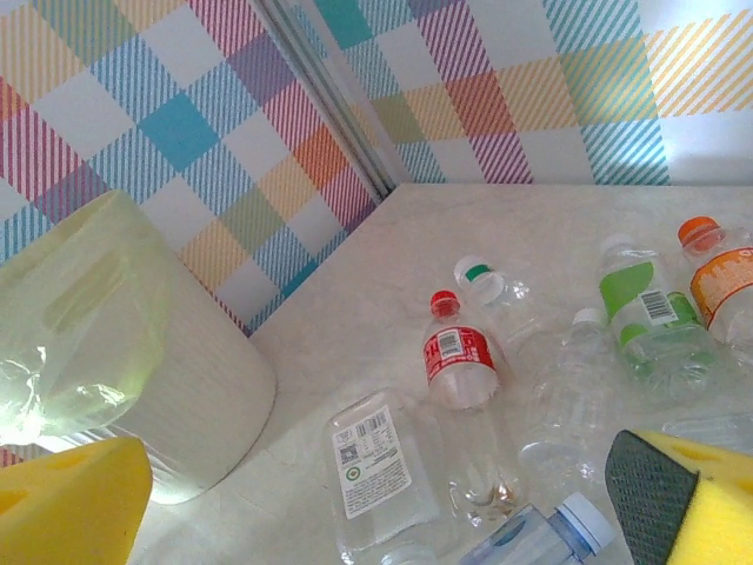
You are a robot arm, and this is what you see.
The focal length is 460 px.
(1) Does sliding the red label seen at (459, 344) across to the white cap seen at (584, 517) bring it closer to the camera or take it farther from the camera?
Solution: closer
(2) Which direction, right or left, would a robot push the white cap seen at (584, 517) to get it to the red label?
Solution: left
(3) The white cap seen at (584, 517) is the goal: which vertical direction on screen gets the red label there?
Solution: down
